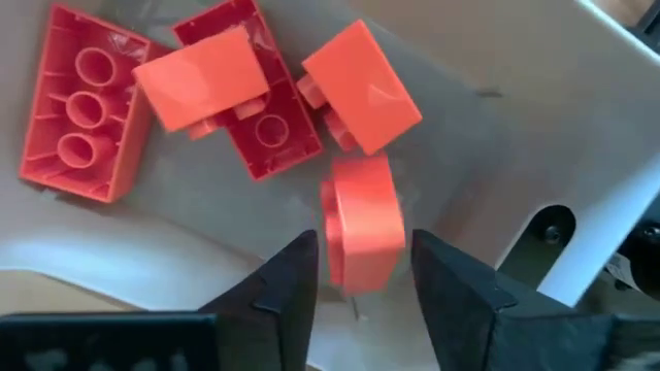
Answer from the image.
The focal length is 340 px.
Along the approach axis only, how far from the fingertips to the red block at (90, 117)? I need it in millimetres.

Approx. 29 millimetres

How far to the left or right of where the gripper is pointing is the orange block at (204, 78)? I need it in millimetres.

Left 47 millimetres

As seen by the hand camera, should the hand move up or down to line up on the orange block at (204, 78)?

Up

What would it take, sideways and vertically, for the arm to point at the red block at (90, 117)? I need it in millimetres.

Left 102 millimetres, then up 36 millimetres

